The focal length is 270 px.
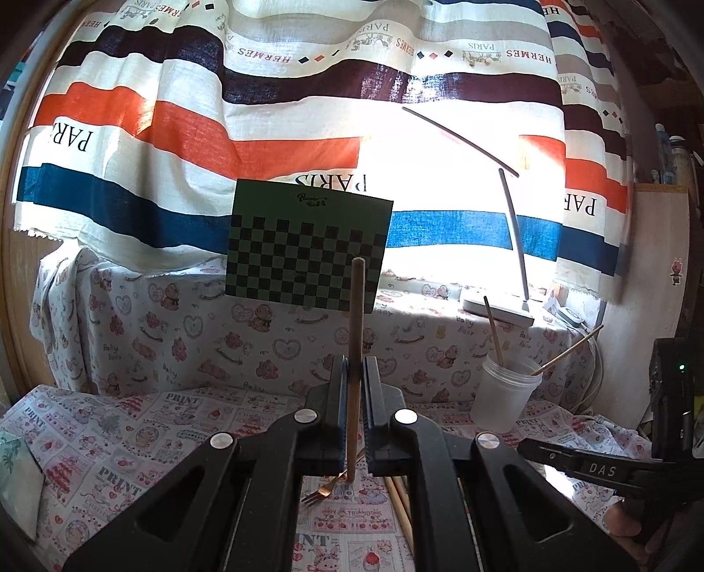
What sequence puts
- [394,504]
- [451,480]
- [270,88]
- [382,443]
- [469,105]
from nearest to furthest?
1. [451,480]
2. [382,443]
3. [394,504]
4. [270,88]
5. [469,105]

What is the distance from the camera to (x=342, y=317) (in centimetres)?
33.3

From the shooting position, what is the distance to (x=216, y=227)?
33.8 cm

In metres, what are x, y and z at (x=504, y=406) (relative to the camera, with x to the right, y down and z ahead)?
(0.214, 0.156, 0.308)

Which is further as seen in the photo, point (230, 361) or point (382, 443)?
point (230, 361)

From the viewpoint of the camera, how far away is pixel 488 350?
38.0cm

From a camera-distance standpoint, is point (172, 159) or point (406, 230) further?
point (406, 230)

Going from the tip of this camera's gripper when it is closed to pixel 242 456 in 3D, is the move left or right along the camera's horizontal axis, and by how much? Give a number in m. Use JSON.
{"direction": "left", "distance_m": 0.029}

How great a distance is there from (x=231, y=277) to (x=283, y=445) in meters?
0.258

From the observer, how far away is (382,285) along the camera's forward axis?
44.5 cm

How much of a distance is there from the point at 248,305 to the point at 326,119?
0.270 metres

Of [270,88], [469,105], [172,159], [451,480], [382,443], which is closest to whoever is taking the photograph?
[451,480]

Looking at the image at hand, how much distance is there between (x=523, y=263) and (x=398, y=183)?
0.812ft

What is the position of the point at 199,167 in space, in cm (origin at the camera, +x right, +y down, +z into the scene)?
(-19.9, -16.7, 28.7)

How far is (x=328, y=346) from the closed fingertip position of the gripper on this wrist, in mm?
216

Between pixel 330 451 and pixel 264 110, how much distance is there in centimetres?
39.1

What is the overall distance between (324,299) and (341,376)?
0.682 feet

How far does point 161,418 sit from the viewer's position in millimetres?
246

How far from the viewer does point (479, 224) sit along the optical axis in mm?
435

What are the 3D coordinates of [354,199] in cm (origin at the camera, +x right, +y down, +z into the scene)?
(0.4, -10.0, 27.4)

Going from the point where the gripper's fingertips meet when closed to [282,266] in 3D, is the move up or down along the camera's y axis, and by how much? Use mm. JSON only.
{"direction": "up", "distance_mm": 65}

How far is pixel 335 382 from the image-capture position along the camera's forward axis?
0.315ft

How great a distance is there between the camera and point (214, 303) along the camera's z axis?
30.9cm

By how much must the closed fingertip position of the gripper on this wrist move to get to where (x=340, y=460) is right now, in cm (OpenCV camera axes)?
(-0.3, 1.0, -6.7)

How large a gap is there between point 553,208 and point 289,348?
0.450 meters

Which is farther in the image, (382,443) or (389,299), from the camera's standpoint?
(389,299)

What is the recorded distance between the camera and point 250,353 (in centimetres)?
33.3
